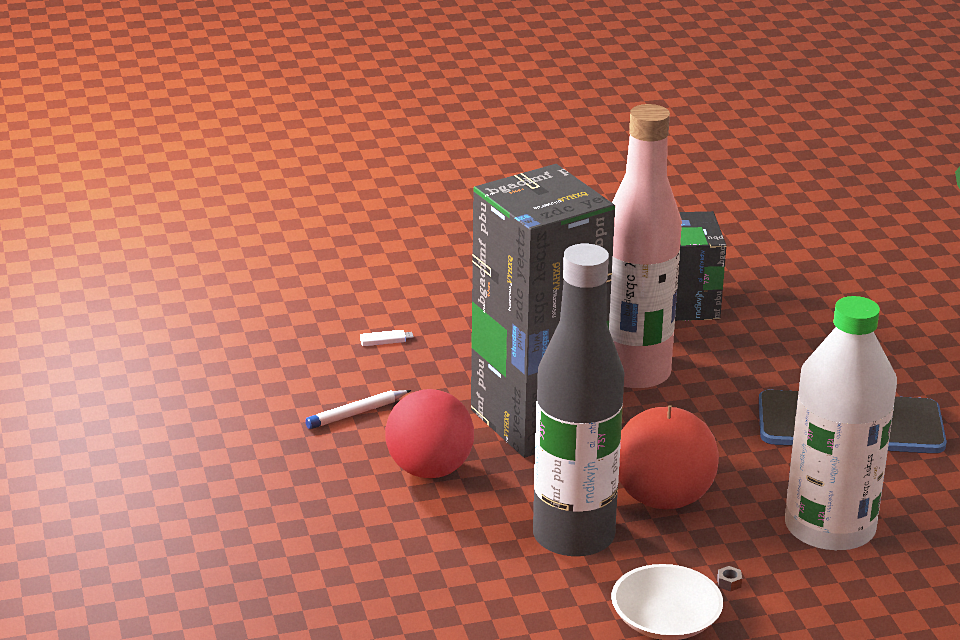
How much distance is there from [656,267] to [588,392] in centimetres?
23.2

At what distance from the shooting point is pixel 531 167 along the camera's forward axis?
198.7 cm

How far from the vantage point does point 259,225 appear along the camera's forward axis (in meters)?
1.881

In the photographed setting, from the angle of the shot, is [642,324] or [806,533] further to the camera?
[642,324]

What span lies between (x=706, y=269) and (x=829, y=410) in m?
0.324

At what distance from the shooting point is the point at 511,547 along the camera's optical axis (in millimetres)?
1475

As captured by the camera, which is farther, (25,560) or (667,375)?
(667,375)

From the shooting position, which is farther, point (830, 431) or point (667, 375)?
point (667, 375)

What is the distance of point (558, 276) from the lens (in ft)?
4.925

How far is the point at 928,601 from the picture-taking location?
1428 millimetres

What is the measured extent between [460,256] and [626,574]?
1.614 ft

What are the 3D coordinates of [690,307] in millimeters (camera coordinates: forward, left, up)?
(1739, -178, 11)

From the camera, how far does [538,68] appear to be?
218.4cm

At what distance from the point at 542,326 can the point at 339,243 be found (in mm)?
387

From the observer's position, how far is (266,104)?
2.101 meters

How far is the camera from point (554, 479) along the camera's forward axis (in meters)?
1.438

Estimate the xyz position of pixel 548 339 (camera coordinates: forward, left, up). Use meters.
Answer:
(1.525, -0.051, -0.014)
